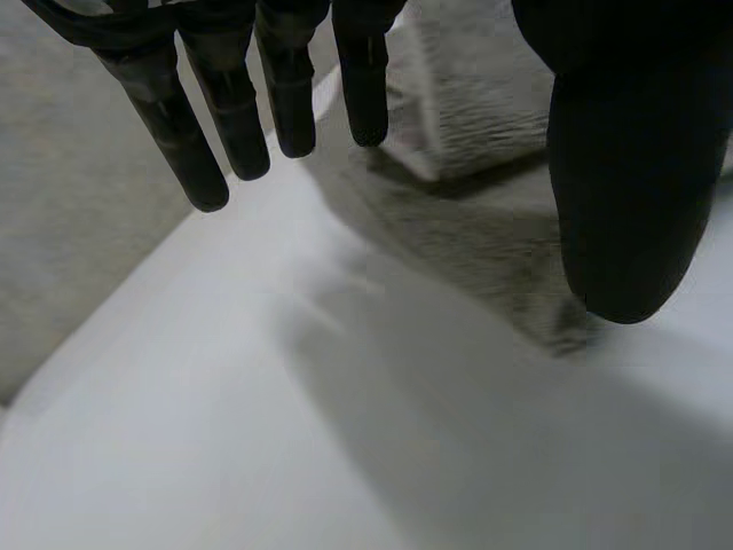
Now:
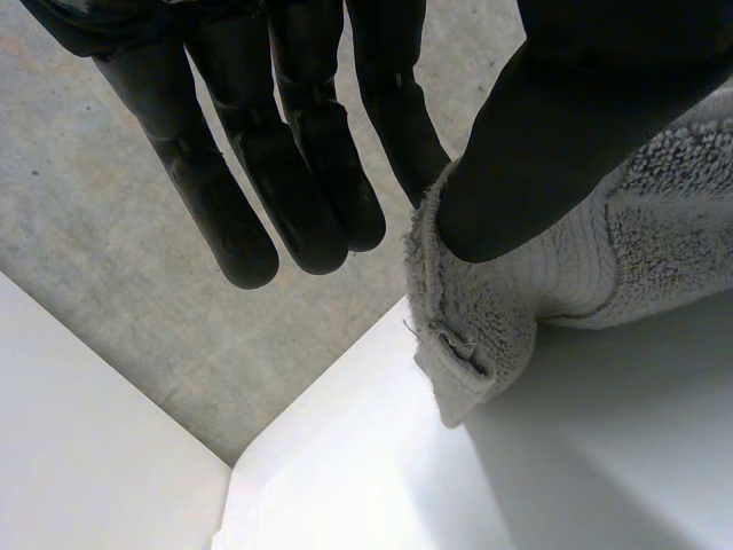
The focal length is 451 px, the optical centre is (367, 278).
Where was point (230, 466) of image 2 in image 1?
[7, 407]
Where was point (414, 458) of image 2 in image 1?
[229, 344]
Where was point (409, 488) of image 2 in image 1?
[220, 383]
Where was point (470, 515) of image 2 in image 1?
[301, 399]
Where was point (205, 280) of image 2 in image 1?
out of view
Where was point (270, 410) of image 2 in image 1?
[60, 328]
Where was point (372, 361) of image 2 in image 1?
[189, 247]
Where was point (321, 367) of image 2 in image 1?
[127, 267]
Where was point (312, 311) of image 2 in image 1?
[104, 192]
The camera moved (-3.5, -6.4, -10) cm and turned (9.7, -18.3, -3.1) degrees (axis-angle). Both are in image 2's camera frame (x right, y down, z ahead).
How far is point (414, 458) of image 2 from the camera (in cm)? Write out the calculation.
Same point in image 1: (229, 344)
Lens distortion: small
Without the rotation = (229, 344) rotated by (-9.7, 18.3, 3.1) degrees = (370, 417)
Parallax in x = 370 − 414 = -44 px
Pixels from centre = 370 − 367 = 3 px
Depth = (focal length × move right − pixels from centre × move ahead) / parallax = (451 × (-3.5) − 3 × (-10)) / (-44) = (-1578.5 − (-30)) / (-44) = -1548.5 / (-44) = 35.2 cm
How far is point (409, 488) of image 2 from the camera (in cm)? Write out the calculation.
Same point in image 1: (220, 383)
Lens distortion: small
Without the rotation = (220, 383) rotated by (-9.7, 18.3, 3.1) degrees = (358, 456)
Parallax in x = 358 − 409 = -51 px
Pixels from centre = 358 − 367 = -9 px
Depth = (focal length × move right − pixels from centre × move ahead) / parallax = (451 × (-3.5) − (-9) × (-10)) / (-51) = (-1578.5 − 90) / (-51) = -1668.5 / (-51) = 32.7 cm
